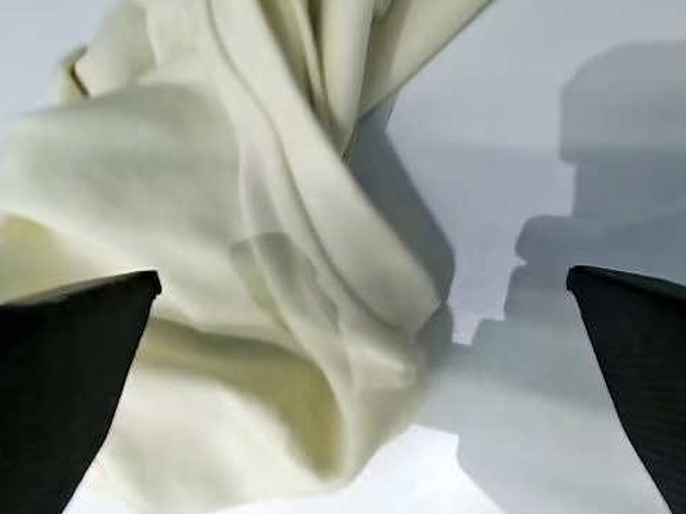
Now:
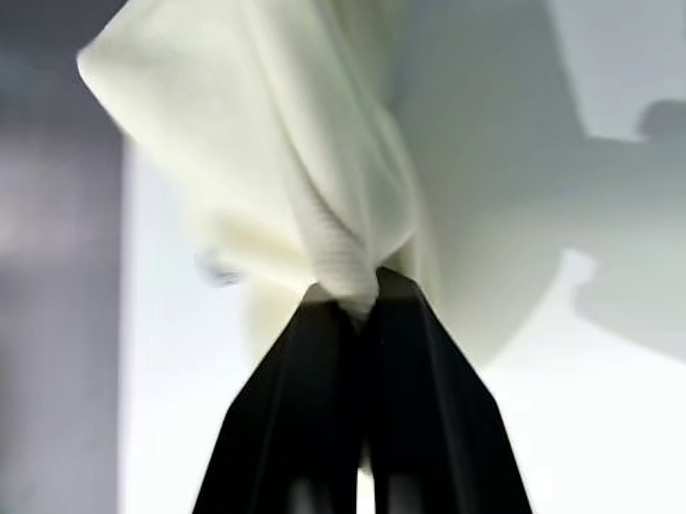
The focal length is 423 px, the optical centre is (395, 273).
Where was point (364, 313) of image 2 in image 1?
moved
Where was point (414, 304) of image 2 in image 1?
on the gripper
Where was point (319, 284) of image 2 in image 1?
moved
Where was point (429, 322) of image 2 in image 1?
on the gripper
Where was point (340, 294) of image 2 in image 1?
moved
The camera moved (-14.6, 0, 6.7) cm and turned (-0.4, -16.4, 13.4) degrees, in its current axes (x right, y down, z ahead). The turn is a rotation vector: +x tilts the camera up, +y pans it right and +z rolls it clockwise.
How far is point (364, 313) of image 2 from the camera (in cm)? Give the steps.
Match in image 1: it moved, so can't triangulate
Depth by eye ≈ 7.1 cm
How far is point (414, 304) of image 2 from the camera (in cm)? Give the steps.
Match in image 1: it moves with the camera, so can't triangulate
Depth by eye ≈ 7.0 cm
